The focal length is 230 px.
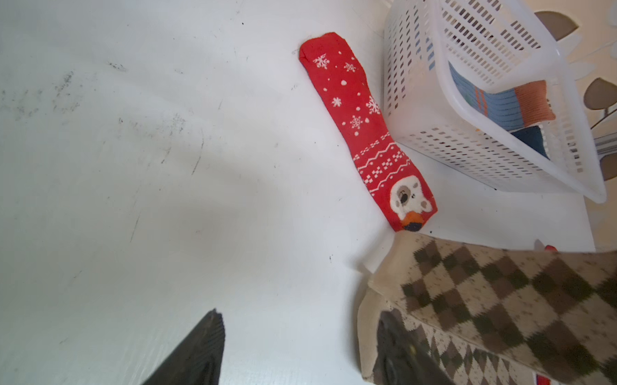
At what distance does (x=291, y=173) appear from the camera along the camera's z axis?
222mm

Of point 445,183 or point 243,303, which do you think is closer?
point 243,303

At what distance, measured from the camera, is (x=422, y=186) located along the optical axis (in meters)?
0.291

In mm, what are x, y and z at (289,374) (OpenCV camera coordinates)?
(-16, 135, 183)

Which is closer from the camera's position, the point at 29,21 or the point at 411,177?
the point at 29,21

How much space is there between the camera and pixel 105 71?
167 millimetres

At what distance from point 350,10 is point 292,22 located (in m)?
0.110

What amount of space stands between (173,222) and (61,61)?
13.1cm

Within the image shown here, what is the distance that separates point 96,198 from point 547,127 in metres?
0.588

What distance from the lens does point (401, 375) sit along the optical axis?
0.074 meters

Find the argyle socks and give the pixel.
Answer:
(507, 301)

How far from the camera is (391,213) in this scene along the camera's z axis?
26.4 cm

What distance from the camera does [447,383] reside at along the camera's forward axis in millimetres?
62

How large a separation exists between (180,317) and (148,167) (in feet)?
0.340

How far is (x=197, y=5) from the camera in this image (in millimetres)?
215

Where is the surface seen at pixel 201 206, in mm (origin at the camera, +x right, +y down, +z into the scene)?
(-84, 10, 178)

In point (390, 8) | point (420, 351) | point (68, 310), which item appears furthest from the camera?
point (390, 8)

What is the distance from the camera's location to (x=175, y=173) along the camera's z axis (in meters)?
0.174
